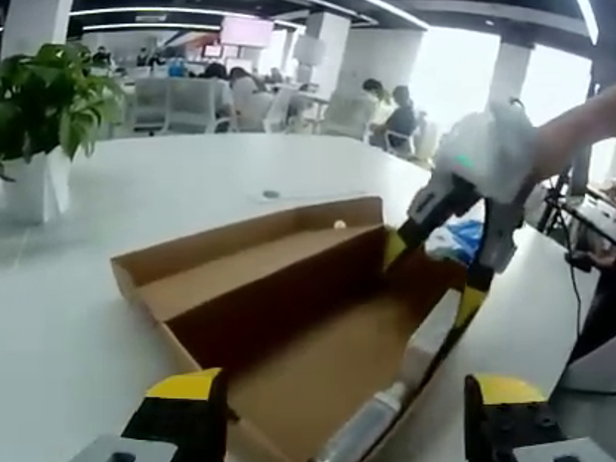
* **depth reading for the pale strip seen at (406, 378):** 25.0 centimetres.
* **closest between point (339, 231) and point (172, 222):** Point (339, 231).
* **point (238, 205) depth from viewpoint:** 57.2 centimetres.
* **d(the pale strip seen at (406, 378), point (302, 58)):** 416.3 centimetres.
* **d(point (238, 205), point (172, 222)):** 13.4 centimetres.
